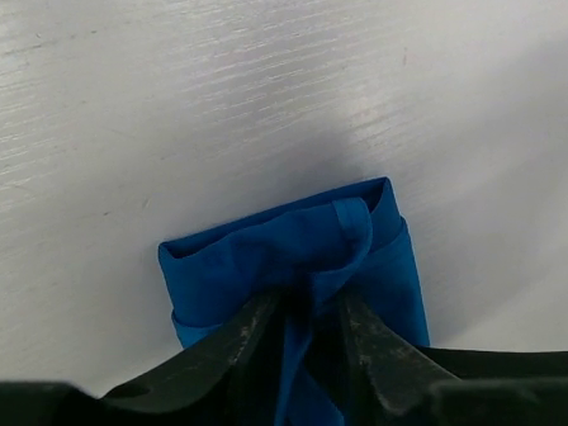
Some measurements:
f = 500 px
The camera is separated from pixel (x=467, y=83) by 6.3 in.
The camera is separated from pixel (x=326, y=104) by 5.7 in.
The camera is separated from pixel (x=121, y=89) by 5.0 in.
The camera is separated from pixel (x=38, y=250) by 5.2 in.
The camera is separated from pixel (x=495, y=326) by 8.2 in.
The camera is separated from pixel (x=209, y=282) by 5.5 in.
